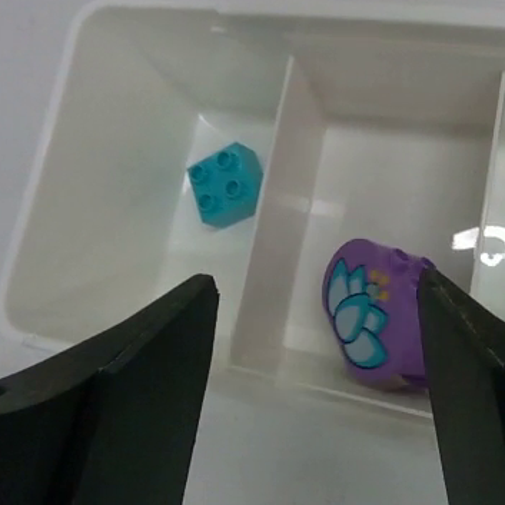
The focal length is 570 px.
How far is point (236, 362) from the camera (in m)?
0.222
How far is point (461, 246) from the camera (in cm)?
26.5
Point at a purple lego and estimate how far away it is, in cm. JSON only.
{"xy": [369, 278], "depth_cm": 22.8}
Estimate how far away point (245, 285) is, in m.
0.218
